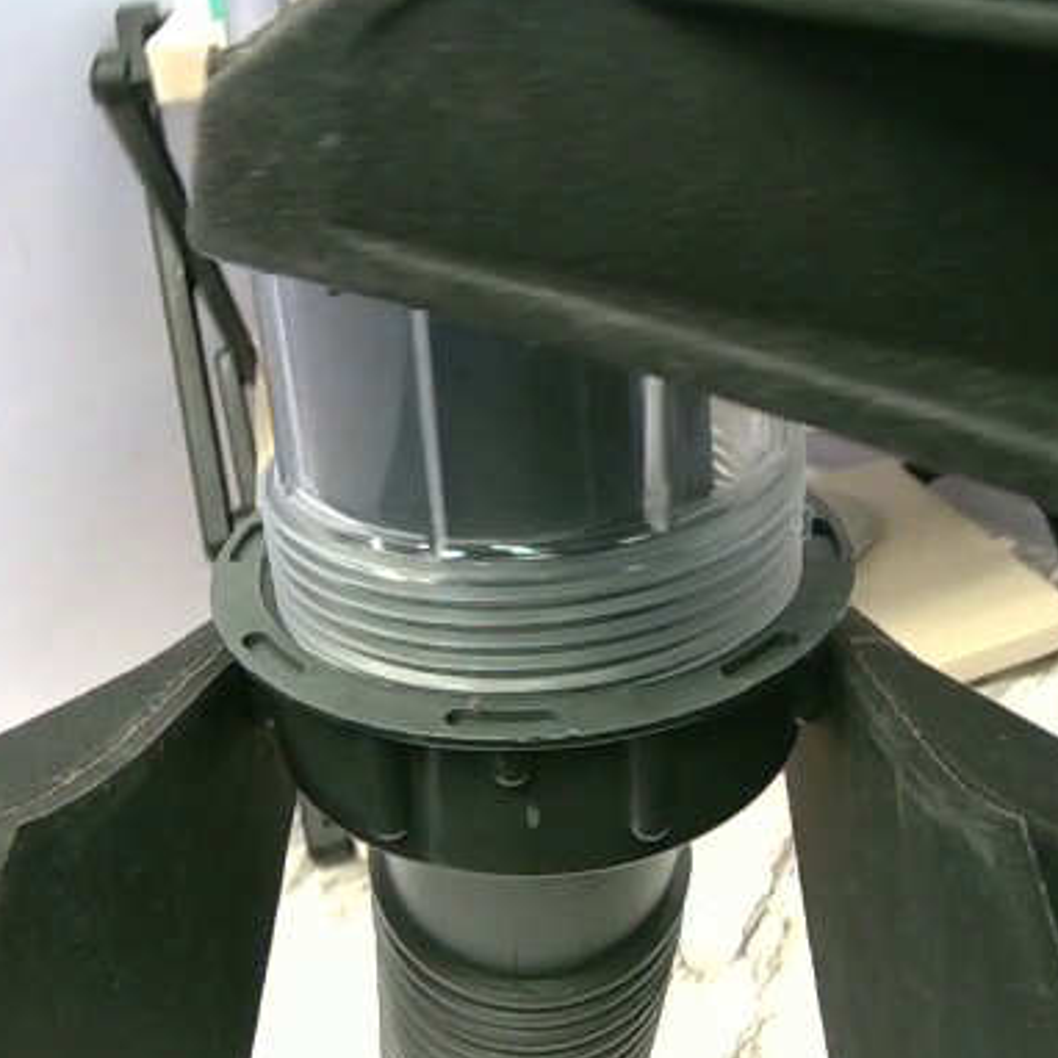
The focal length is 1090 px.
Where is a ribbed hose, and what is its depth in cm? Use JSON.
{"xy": [477, 1039], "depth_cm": 12.7}
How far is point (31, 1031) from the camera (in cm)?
7.2
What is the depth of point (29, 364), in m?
0.62
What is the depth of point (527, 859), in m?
0.10
